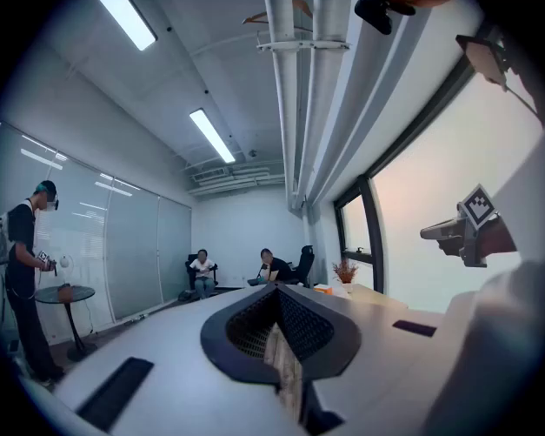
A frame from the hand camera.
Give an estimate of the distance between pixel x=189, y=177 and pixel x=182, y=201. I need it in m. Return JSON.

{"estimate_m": 0.79}

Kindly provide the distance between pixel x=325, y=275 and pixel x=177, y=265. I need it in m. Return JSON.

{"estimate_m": 3.32}

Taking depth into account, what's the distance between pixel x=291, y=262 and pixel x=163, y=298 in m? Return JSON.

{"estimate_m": 3.07}

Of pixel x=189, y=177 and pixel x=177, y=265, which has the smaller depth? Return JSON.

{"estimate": "pixel x=177, y=265"}

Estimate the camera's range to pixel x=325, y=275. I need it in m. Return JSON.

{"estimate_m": 2.22}

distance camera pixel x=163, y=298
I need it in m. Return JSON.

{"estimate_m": 2.07}

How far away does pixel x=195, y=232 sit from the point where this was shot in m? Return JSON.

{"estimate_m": 3.48}

